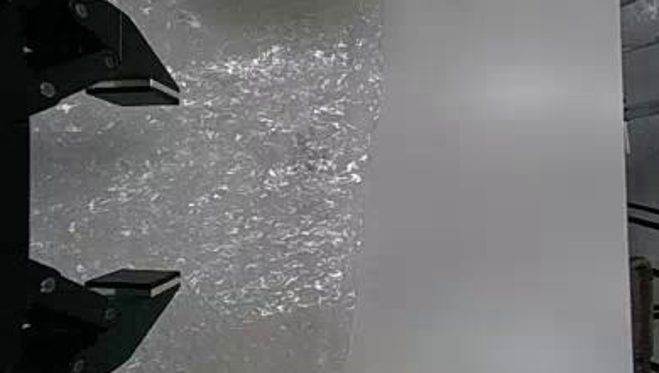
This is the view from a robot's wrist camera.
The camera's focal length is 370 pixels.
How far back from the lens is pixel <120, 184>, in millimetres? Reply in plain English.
The depth of pixel <120, 184> is 186 mm.

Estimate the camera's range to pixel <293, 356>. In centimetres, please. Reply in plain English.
From where the picture was taken, pixel <293, 356> is about 22.5 cm away.

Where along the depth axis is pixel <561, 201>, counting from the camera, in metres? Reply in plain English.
In this image, the depth of pixel <561, 201> is roughly 0.347 m.

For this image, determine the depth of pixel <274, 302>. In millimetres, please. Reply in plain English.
Pixel <274, 302> has a depth from the camera of 219 mm.

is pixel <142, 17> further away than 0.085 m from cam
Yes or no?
Yes

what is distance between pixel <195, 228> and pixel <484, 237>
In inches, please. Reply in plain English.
Between pixel <195, 228> and pixel <484, 237>, the distance is 8.9 in.

